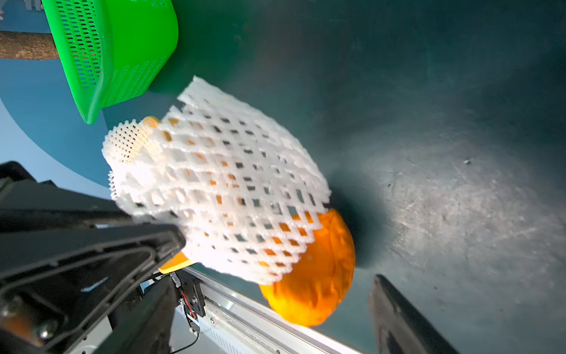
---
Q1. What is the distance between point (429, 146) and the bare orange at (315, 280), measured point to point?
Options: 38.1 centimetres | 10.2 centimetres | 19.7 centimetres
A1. 10.2 centimetres

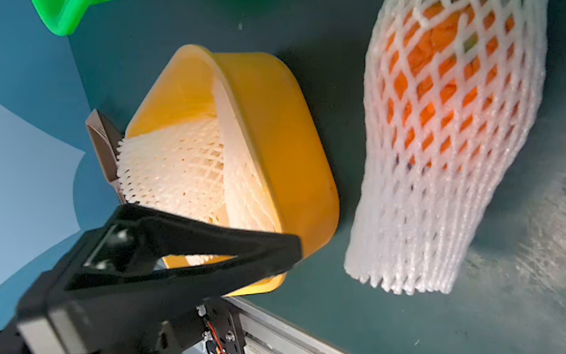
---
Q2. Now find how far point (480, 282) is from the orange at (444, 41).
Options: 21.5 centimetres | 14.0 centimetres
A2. 14.0 centimetres

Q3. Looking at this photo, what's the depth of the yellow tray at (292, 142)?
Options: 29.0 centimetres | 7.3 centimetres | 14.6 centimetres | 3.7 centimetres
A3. 29.0 centimetres

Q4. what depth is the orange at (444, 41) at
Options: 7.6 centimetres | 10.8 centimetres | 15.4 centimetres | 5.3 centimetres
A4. 15.4 centimetres

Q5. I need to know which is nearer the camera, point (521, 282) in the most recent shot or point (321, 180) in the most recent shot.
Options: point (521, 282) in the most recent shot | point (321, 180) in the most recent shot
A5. point (521, 282) in the most recent shot

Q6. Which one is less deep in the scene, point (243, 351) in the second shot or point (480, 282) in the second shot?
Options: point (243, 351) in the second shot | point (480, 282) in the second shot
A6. point (480, 282) in the second shot

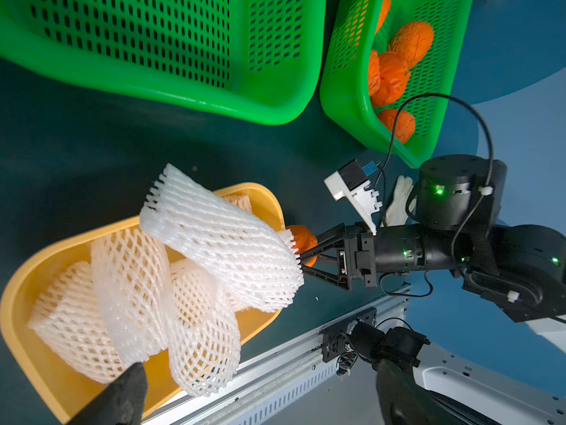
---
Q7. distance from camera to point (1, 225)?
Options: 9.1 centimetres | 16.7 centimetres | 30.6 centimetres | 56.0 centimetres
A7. 16.7 centimetres

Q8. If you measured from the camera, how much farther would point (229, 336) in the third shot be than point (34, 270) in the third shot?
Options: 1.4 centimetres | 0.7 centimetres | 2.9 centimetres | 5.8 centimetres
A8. 5.8 centimetres

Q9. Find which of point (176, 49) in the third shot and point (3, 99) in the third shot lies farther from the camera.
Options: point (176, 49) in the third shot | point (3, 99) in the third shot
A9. point (176, 49) in the third shot

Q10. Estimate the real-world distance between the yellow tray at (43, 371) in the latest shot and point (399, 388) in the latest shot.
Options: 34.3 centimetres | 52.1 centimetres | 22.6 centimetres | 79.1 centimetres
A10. 22.6 centimetres

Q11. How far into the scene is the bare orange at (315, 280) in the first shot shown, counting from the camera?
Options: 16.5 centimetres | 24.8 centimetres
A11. 16.5 centimetres

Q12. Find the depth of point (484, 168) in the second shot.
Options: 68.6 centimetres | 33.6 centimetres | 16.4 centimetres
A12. 16.4 centimetres

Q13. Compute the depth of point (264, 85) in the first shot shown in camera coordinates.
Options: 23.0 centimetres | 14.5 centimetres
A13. 23.0 centimetres

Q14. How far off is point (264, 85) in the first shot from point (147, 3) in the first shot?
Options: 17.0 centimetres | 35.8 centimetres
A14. 17.0 centimetres

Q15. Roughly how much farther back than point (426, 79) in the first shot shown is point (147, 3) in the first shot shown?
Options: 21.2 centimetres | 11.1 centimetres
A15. 11.1 centimetres

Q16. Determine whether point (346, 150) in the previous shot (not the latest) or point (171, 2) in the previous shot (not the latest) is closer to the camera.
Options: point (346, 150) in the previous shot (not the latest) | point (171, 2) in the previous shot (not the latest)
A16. point (346, 150) in the previous shot (not the latest)

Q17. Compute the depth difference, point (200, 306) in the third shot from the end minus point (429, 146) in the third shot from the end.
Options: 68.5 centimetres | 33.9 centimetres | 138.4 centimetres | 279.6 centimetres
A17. 33.9 centimetres

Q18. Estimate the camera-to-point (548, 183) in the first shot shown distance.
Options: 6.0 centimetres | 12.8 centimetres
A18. 12.8 centimetres

